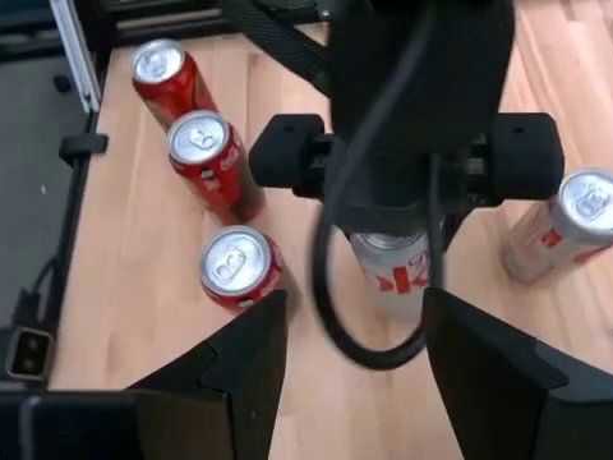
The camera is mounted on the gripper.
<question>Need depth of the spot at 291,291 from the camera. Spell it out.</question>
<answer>three hundred eighty-four millimetres</answer>
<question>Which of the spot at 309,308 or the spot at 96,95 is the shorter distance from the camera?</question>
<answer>the spot at 309,308</answer>
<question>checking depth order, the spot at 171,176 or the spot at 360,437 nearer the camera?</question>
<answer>the spot at 360,437</answer>
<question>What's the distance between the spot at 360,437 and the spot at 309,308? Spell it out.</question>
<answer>one hundred twenty-four millimetres</answer>
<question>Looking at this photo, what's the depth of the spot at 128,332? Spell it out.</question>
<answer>four hundred twenty-two millimetres</answer>
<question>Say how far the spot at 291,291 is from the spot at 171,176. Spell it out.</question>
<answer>two hundred seventeen millimetres</answer>
